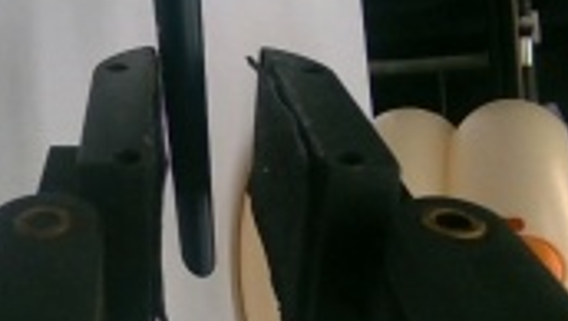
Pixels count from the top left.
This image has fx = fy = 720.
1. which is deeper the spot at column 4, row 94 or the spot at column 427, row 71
The spot at column 427, row 71.
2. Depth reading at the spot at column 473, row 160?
Approximately 220 millimetres.
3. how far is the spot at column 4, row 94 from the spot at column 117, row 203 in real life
Approximately 73 millimetres.
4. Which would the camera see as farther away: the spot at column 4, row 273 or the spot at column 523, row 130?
The spot at column 523, row 130.
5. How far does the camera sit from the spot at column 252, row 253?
Approximately 229 millimetres.
